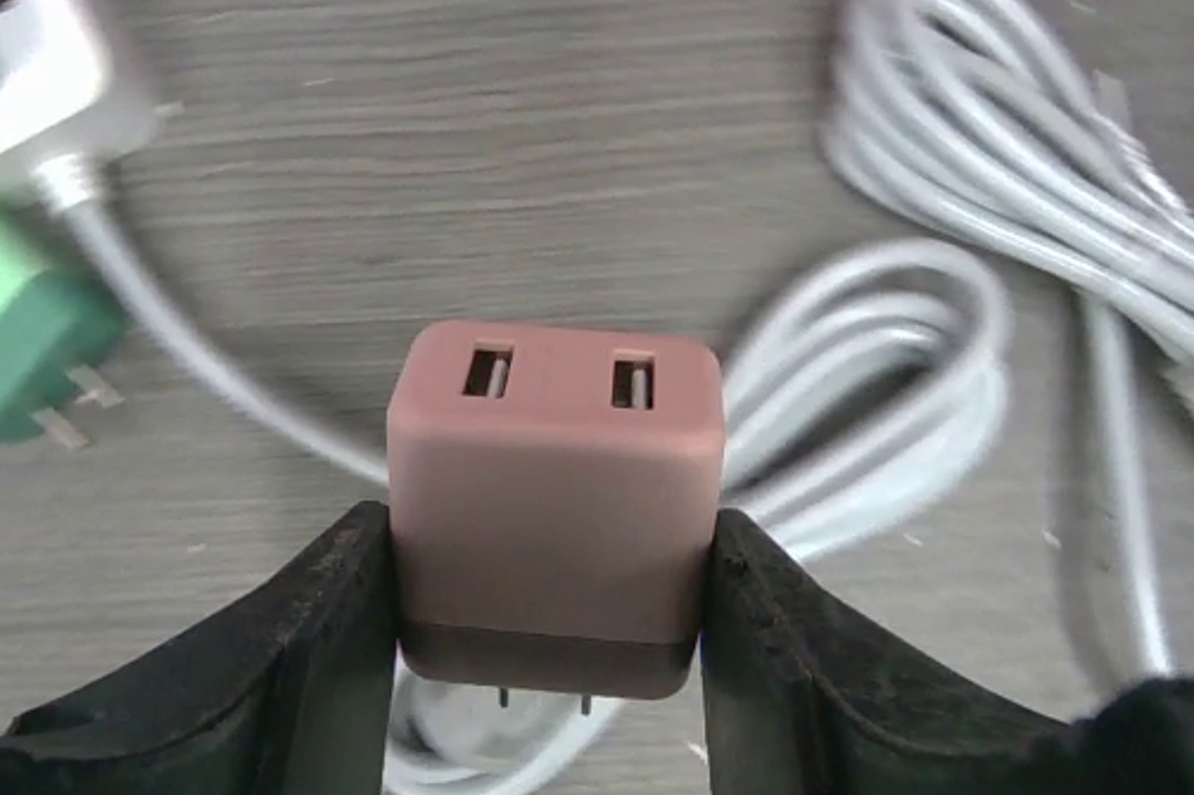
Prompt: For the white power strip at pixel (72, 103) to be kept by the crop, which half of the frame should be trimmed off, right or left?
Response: Right.

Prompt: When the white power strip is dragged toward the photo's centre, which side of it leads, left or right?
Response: Right.

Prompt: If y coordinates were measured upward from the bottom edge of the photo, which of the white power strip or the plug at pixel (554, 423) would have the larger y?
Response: The white power strip.

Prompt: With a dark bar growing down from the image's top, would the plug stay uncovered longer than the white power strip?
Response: Yes.

